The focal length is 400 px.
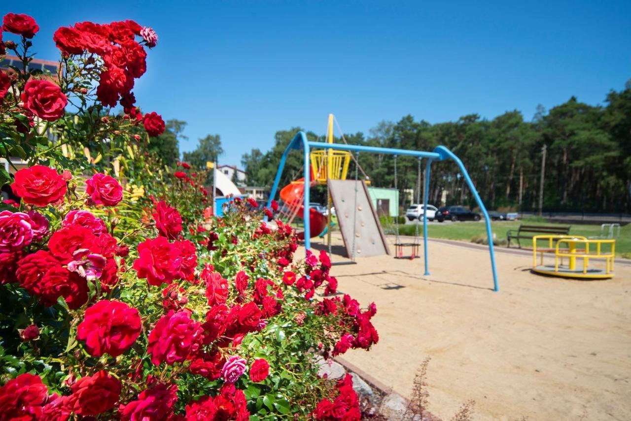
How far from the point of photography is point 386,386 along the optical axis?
3.16 m

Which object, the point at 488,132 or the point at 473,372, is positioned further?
the point at 488,132

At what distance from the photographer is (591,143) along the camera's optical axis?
44.6m

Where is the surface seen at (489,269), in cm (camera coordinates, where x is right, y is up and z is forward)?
(442, -149, 1006)

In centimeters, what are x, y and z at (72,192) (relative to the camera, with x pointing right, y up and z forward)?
(-80, 6, 131)

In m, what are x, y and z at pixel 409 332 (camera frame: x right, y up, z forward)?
(1.18, -1.54, 4.97)

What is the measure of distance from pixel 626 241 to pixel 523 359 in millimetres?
17462

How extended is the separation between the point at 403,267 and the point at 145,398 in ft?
33.0

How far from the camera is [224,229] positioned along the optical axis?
304 centimetres

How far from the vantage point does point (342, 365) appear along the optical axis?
353cm

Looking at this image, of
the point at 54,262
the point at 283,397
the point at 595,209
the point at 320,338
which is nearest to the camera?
the point at 54,262

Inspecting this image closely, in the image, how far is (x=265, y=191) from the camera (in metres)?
71.6

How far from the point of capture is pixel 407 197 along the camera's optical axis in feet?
152

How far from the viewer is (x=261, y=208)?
3.67 m

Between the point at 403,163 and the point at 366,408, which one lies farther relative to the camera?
the point at 403,163

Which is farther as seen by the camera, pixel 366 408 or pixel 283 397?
pixel 366 408

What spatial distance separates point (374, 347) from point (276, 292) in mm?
2552

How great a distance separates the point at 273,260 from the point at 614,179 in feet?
168

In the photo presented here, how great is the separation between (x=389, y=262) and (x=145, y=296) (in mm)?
10592

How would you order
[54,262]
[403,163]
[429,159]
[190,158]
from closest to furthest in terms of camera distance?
[54,262] → [429,159] → [403,163] → [190,158]

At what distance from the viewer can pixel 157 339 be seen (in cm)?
90

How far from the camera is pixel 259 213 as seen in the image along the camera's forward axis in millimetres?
3457

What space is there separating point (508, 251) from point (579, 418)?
1202 centimetres
